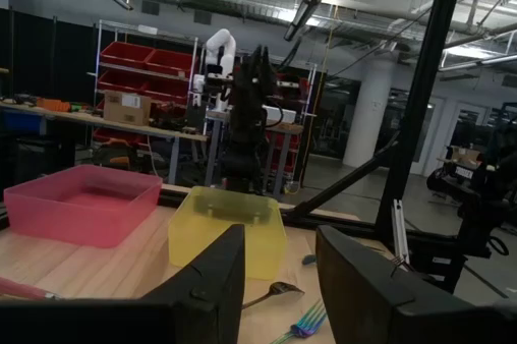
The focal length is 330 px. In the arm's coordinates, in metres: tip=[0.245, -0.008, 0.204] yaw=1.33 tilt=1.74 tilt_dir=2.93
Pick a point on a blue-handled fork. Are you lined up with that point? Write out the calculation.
Blue-handled fork: at (304, 329)
Where the gripper would land, going straight down: below the image
Error right in the image ≈ 0.086 m
Error up in the image ≈ 0.265 m
Image right, in the arm's axes = (cos(yaw), sin(yaw)) = (cos(1.33), sin(1.33)) = (0.238, 0.971)
Image up, in the arm's axes = (-sin(yaw), cos(yaw)) = (-0.971, 0.238)
Move = error right * image right + error up * image up = 0.086 * (0.238, 0.971) + 0.265 * (-0.971, 0.238) = (-0.237, 0.147) m
New position = tip + move = (0.245, -0.008) + (-0.237, 0.147) = (0.008, 0.139) m
Length of the move = sqrt((-0.237)^2 + 0.147^2) = 0.279 m
Lined up (within 0.02 m)? 0.279 >= 0.02, so no
